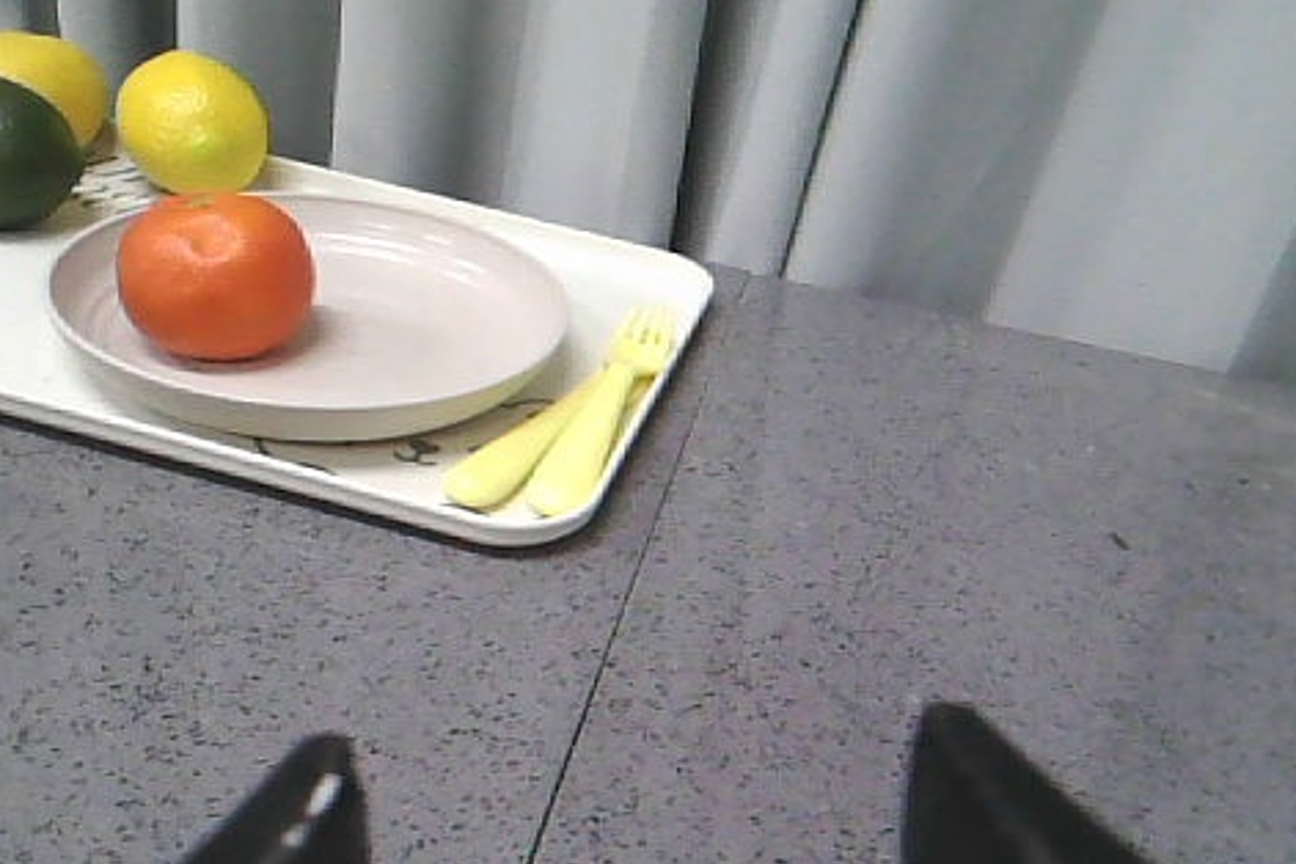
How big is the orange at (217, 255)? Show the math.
Real size ≈ 6.4 cm
Edge pixels: (217, 193), (217, 359)
Apparent size = 359 − 193 = 166 px
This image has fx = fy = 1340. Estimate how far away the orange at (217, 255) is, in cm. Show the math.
Distance from the camera = focal length × real size / apparent size = 1340 × 6.4 / 166 = 51.7 cm
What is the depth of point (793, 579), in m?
0.455
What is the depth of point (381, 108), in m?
0.703
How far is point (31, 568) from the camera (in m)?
0.407
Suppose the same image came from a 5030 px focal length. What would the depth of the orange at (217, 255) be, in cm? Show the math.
Distance from the camera = focal length × real size / apparent size = 5030 × 6.4 / 166 = 193.9 cm
